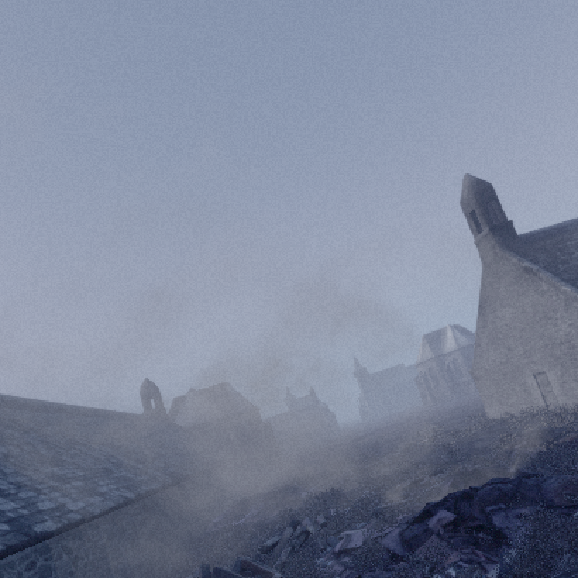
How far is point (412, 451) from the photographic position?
23.4 m

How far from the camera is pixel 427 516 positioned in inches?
348

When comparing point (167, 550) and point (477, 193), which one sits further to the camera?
point (477, 193)

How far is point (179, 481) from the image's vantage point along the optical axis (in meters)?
19.6

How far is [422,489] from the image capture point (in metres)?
14.0

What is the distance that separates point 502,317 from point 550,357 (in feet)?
12.4

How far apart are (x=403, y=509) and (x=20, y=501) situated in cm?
894

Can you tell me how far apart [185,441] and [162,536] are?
19.7m

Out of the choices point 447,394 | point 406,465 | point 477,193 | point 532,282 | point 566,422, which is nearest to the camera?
point 566,422

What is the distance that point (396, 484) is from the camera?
15403 millimetres

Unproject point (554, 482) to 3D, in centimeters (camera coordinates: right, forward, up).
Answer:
(540, 831, -393)

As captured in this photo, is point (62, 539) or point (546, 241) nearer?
point (62, 539)

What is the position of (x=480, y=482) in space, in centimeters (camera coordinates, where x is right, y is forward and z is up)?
(473, 1027, -479)

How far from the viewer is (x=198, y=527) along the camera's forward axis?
67.5 feet

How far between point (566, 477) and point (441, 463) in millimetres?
8022

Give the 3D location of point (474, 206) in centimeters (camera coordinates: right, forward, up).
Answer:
(990, 2372, 424)

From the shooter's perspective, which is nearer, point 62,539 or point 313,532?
point 62,539

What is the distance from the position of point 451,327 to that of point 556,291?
59.2 metres

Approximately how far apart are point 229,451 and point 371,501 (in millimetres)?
31897

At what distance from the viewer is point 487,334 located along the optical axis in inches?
990

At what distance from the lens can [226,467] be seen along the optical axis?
114ft

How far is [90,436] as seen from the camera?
69.9 ft

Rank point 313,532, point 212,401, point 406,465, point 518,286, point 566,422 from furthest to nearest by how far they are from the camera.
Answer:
1. point 212,401
2. point 518,286
3. point 406,465
4. point 566,422
5. point 313,532
